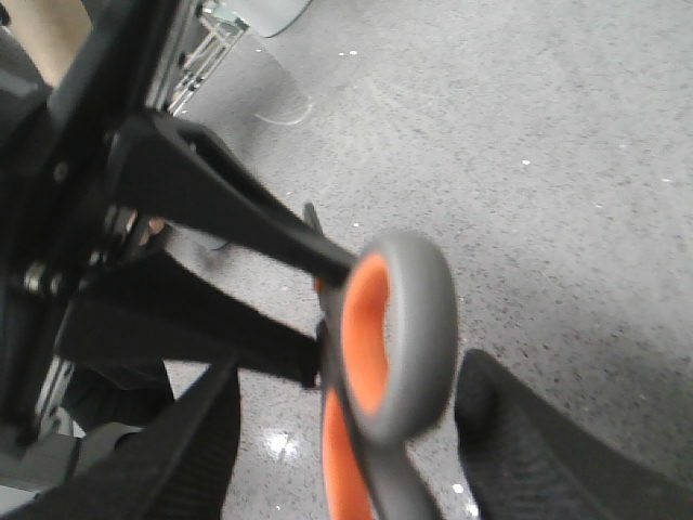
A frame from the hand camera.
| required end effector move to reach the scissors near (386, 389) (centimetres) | right 0.5; up 1.5; back 2.0 |
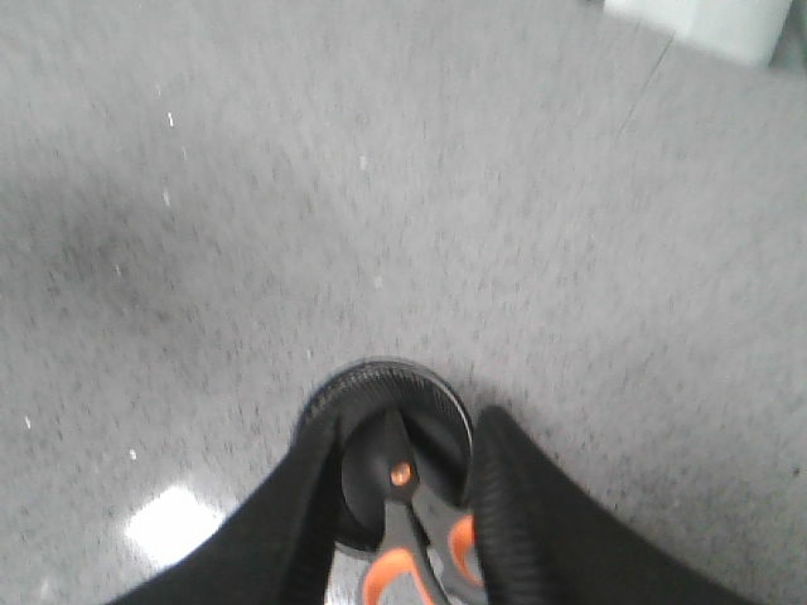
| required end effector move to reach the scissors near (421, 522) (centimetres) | right 0.7; down 11.4; forward 11.3 |
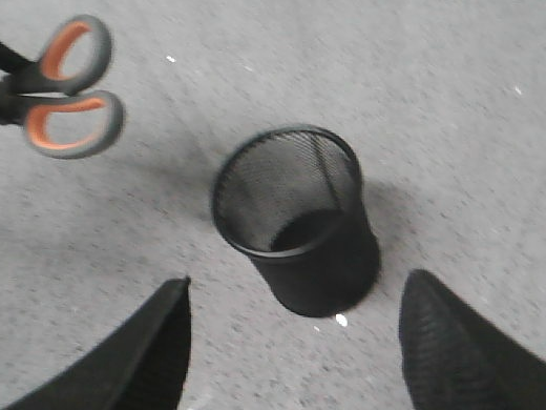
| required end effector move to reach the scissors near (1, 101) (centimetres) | left 17.0; up 0.3; forward 20.1 |
